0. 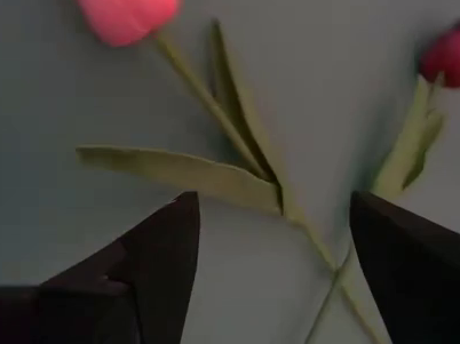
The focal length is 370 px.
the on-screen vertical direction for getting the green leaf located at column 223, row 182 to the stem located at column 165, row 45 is up
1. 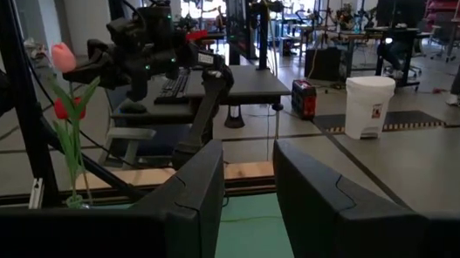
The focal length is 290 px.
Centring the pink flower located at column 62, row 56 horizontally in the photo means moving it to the right.
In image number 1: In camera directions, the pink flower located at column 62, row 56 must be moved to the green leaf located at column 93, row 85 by 3.7 centimeters to the right, 4.3 centimeters down and 2.7 centimeters forward.
